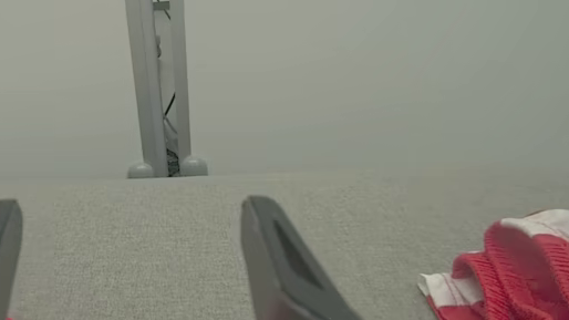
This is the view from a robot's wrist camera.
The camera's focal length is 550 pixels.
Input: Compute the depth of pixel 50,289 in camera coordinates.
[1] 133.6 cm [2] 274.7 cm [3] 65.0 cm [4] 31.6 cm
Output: [4] 31.6 cm
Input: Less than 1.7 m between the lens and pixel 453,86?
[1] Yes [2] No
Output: [1] Yes
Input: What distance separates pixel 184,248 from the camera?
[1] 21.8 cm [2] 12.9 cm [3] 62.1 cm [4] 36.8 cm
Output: [4] 36.8 cm
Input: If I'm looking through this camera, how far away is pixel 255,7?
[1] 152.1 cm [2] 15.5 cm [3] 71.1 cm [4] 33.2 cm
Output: [3] 71.1 cm
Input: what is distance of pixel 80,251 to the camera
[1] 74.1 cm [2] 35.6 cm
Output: [2] 35.6 cm
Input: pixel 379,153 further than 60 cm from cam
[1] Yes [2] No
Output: [1] Yes
